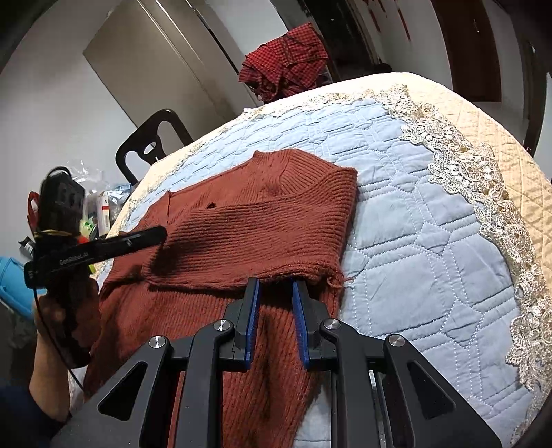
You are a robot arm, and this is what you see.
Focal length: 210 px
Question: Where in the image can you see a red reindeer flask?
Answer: not found

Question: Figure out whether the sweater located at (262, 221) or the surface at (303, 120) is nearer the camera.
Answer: the sweater located at (262, 221)

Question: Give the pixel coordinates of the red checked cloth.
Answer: (286, 59)

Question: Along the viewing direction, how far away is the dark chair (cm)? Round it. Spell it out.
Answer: seventy-eight centimetres

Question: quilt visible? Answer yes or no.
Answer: yes

